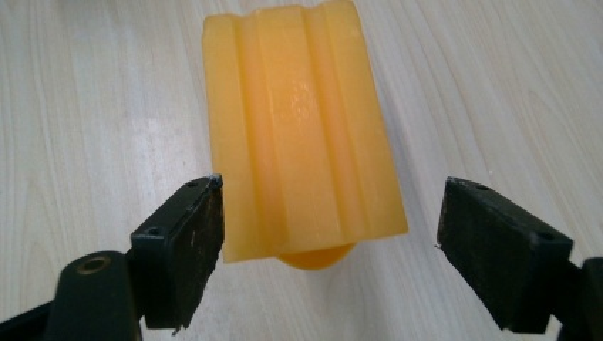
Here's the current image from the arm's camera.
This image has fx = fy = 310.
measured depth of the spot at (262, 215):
12.3 cm
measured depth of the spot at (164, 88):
22.6 cm
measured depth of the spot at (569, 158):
21.4 cm
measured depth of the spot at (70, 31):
23.8 cm
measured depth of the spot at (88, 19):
24.1 cm
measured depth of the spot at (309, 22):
13.8 cm
